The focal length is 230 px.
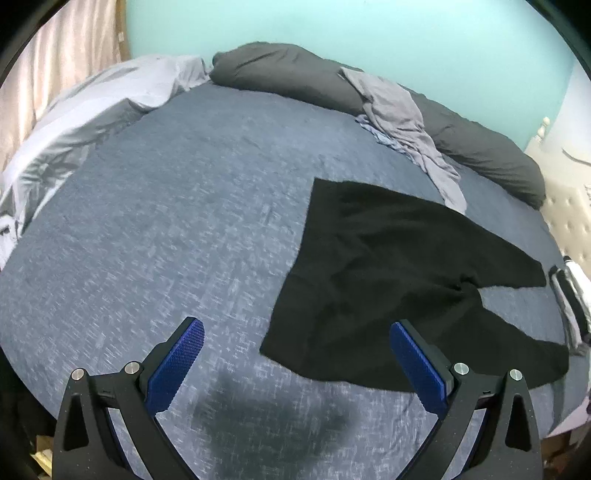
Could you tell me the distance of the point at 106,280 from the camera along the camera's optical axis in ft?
0.79

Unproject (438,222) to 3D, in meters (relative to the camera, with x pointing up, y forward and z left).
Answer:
(0.066, 0.443, -0.324)

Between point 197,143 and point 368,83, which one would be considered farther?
point 368,83

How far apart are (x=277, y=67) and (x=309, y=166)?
0.59 m

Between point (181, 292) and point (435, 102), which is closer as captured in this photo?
point (181, 292)

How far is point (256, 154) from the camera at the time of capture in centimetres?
48.3

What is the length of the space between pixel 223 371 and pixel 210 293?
10.2 cm

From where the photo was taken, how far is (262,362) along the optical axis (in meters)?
0.24

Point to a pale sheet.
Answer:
(92, 107)

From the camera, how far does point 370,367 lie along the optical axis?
0.25 metres

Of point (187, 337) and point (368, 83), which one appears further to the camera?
point (368, 83)

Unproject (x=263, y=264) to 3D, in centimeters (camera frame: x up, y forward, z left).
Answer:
(-1.8, 31.8, 4.7)

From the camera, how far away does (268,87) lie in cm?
73.3

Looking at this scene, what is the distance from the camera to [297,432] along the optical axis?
19.3 cm

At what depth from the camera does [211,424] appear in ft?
0.59

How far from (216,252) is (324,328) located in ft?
0.60

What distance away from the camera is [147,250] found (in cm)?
28.7

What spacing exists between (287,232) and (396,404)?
30.5cm
